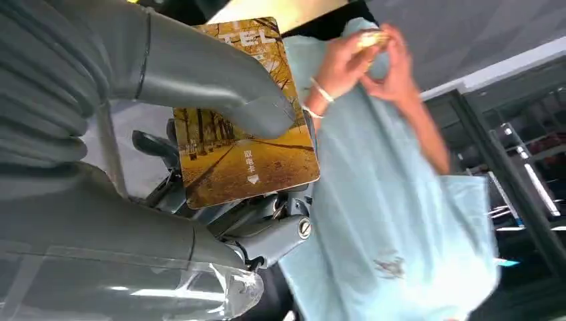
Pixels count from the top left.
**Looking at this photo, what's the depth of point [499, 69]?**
352.7 cm

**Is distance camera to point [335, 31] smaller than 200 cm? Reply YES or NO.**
YES

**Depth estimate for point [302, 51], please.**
59.6 cm

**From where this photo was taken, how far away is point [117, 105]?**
186.0 cm

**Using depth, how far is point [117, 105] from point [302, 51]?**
169.4 cm

